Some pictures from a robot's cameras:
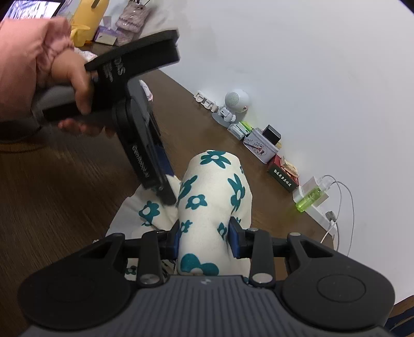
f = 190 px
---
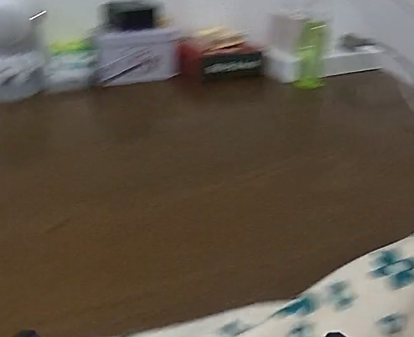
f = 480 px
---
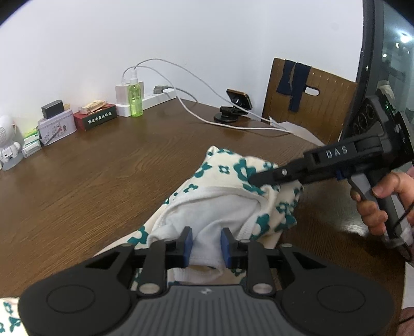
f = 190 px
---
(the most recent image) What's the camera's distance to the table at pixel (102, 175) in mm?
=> 252mm
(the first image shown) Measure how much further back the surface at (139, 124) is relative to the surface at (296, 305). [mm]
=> 128mm
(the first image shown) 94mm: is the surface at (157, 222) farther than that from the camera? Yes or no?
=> Yes
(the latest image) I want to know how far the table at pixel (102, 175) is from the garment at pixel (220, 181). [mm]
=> 180mm
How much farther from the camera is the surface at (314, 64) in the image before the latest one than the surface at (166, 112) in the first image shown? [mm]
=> 145mm
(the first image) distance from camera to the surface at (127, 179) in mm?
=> 250mm
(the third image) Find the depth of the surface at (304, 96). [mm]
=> 679mm
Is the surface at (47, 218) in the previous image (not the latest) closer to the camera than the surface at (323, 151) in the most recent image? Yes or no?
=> No
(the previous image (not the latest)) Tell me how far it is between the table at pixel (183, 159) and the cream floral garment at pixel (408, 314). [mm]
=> 230mm
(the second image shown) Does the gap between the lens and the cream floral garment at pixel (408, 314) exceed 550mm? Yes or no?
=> No
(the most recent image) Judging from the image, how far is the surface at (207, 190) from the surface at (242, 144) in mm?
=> 211mm
